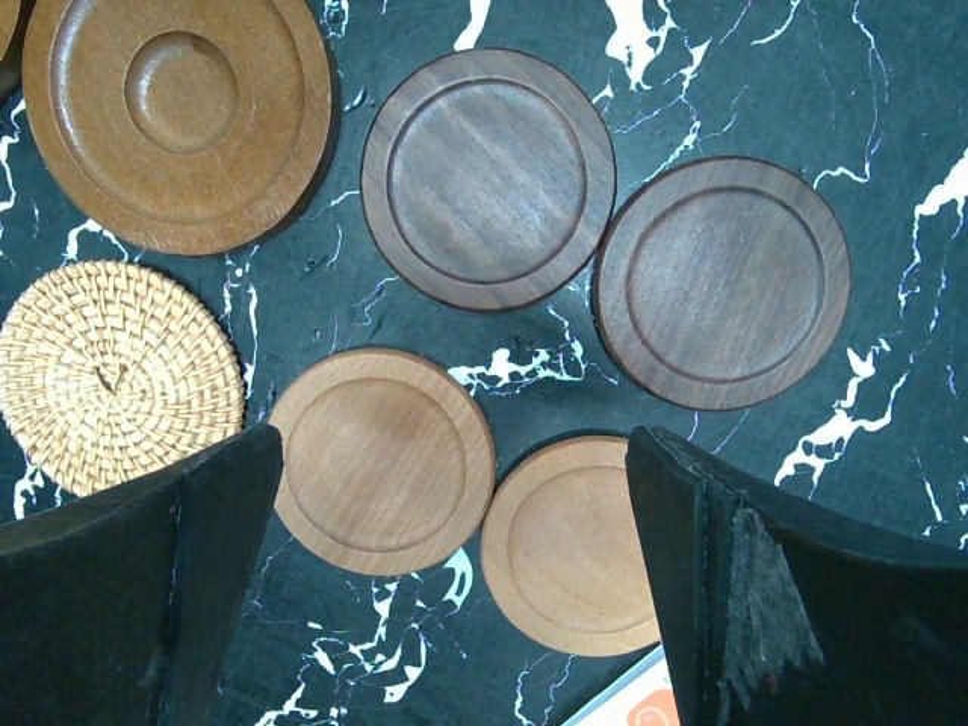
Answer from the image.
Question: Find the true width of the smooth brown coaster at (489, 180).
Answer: The true width of the smooth brown coaster at (489, 180) is 88 millimeters.

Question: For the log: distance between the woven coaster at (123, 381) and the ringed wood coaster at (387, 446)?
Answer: The 3D distance between the woven coaster at (123, 381) and the ringed wood coaster at (387, 446) comes to 105 millimeters.

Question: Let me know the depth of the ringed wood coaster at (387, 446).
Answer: The depth of the ringed wood coaster at (387, 446) is 225 millimeters.

